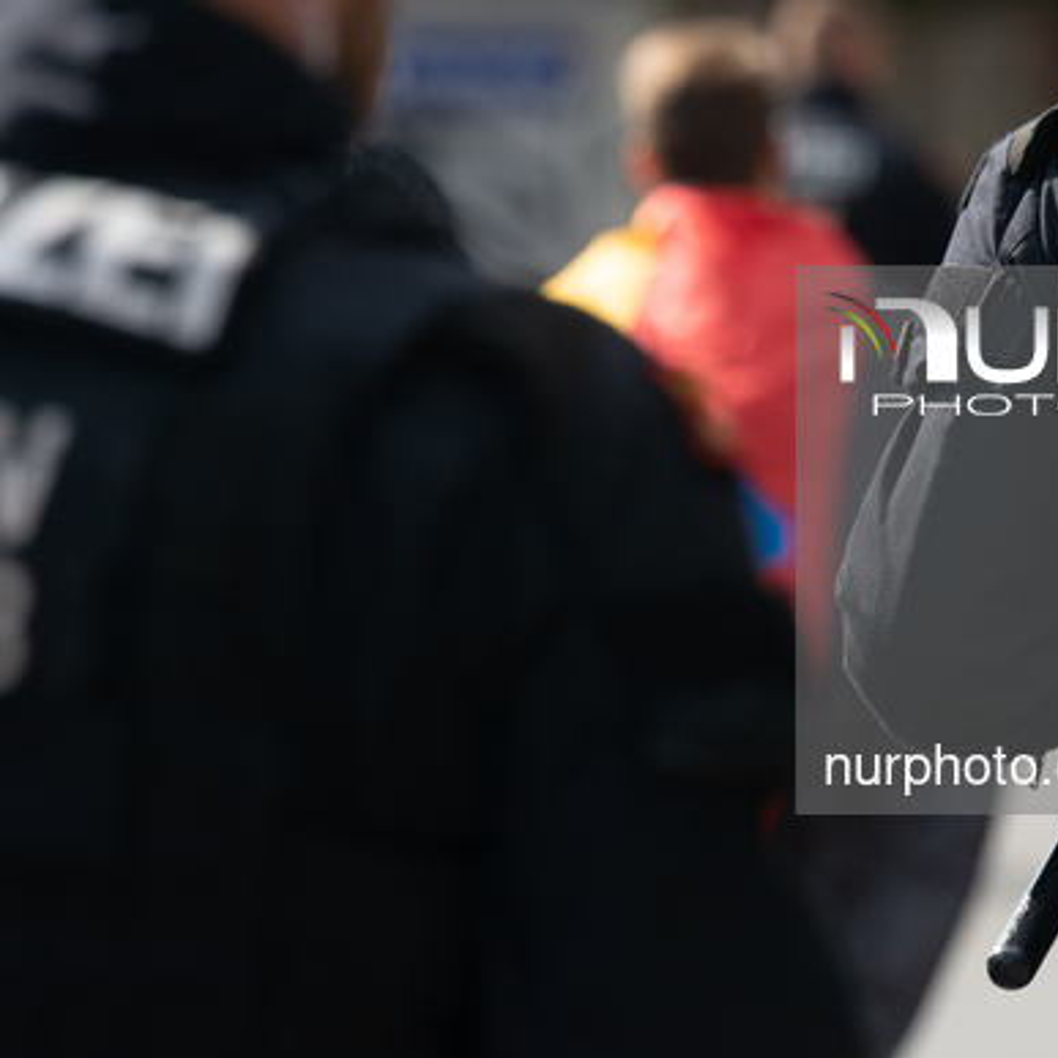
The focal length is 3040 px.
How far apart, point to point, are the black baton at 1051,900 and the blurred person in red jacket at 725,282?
127 cm
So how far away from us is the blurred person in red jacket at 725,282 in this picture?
336 cm
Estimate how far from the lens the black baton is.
225 cm
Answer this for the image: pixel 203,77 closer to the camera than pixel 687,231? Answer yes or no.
yes
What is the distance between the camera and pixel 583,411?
154 cm
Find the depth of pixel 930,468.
213 cm
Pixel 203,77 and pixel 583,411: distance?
26 cm
